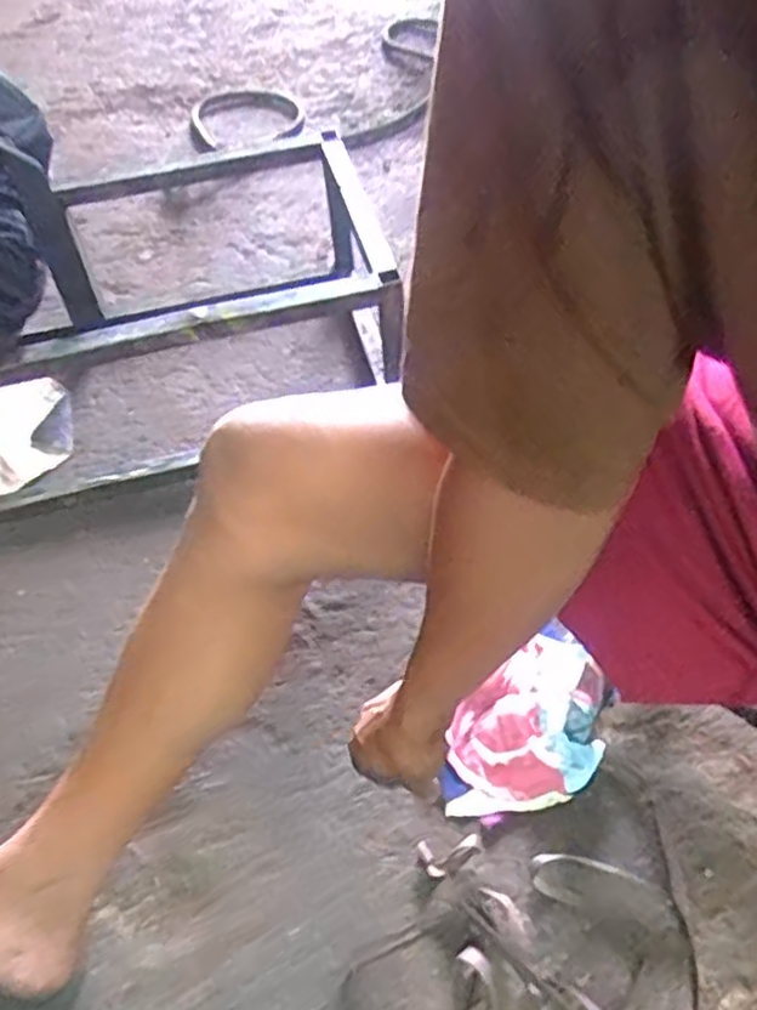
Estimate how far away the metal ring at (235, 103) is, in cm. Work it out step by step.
Endpoints: (189, 126), (304, 109)
True size ≈ 22.9 cm
Size in the image = sqrt((304 - 189)^2 + (126 - 109)^2) = 116 px
Focal length ≈ 770 px
Distance = focal length * true size / size in the image = 770 * 22.9 / 116 = 152.0 cm
